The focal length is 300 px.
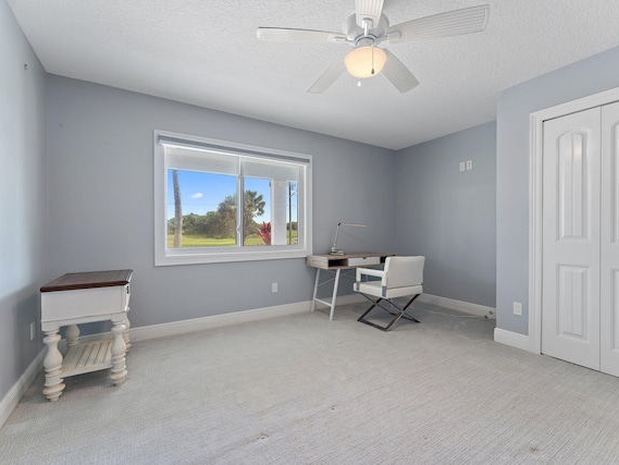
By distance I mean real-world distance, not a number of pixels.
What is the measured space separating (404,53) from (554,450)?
2.57 meters

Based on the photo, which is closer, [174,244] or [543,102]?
[543,102]

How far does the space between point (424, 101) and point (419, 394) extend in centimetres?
269

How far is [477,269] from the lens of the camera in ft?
12.5

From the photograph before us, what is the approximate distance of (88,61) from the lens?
7.94 feet

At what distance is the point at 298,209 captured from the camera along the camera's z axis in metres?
4.06

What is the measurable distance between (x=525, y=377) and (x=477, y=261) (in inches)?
76.5

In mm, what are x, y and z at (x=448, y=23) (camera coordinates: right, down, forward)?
(668, -998, 1410)

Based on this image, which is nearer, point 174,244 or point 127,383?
point 127,383

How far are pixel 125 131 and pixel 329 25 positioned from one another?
7.04 ft

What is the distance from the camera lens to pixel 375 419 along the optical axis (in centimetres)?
167

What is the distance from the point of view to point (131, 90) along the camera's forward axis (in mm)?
2935

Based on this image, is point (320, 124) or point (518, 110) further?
point (320, 124)

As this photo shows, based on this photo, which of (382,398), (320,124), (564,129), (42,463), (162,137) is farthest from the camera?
(320,124)

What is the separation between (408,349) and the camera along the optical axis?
105 inches

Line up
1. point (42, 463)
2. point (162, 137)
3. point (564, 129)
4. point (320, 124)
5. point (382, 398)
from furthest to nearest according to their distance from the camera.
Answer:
1. point (320, 124)
2. point (162, 137)
3. point (564, 129)
4. point (382, 398)
5. point (42, 463)

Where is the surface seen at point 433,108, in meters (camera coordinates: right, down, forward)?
(1.36, -1.35, 3.22)

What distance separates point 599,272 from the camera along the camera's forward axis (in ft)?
7.14

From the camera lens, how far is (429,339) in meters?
2.90

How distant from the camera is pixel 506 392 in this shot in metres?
1.91

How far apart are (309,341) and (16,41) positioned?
308 cm

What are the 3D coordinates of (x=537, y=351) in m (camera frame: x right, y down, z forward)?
(1.97, 1.02, 2.51)

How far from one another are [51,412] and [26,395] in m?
0.36
